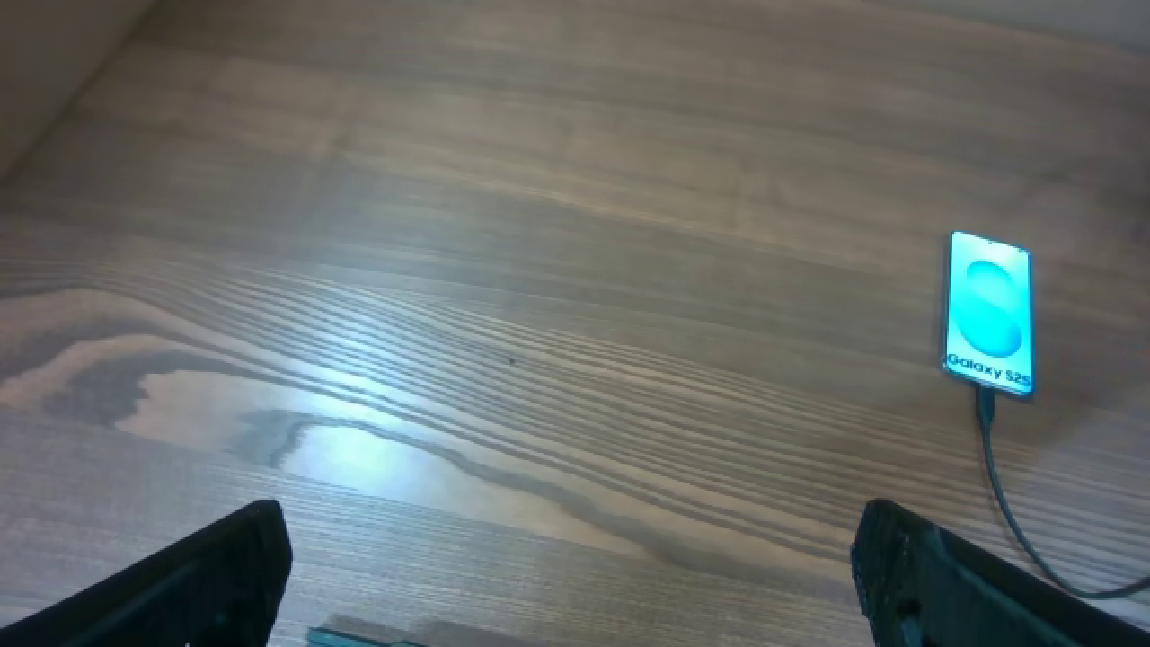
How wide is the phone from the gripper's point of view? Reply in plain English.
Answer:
The span of the phone from edge to edge is 7.2cm.
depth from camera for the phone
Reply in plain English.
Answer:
Measured from the camera, the phone is 47.6cm away.
